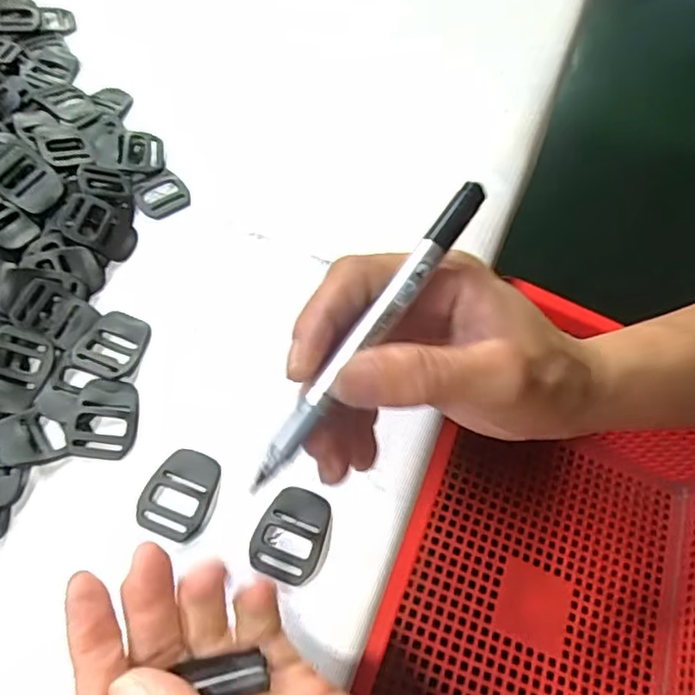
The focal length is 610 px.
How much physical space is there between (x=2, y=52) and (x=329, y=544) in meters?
0.377

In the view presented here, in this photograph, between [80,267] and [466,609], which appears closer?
[80,267]

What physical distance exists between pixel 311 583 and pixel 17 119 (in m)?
0.317

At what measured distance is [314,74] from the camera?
946 mm

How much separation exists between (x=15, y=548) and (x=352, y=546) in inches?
5.61

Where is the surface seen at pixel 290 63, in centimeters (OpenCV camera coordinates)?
(-8.6, -42.5, 91.3)

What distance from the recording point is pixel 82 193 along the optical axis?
327mm

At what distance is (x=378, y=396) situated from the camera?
185 millimetres

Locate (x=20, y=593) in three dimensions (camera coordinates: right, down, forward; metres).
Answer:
(-0.134, 0.101, 0.250)

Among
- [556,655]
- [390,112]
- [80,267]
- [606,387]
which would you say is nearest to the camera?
[606,387]

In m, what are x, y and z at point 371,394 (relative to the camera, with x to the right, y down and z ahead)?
(0.007, 0.014, 0.184)

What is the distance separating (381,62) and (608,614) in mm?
821

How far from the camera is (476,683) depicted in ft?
1.180

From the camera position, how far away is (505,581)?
39.2cm

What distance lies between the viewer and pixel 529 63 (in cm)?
104.4

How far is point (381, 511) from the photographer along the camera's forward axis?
271mm

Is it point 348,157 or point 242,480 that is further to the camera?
point 348,157

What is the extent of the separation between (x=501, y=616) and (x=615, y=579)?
8.8cm

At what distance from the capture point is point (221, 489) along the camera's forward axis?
0.891ft

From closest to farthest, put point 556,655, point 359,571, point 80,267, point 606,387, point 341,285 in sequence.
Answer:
point 341,285, point 606,387, point 359,571, point 80,267, point 556,655

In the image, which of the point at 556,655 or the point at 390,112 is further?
the point at 390,112

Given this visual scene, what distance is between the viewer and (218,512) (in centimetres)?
26.7

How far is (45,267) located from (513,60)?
0.940 m
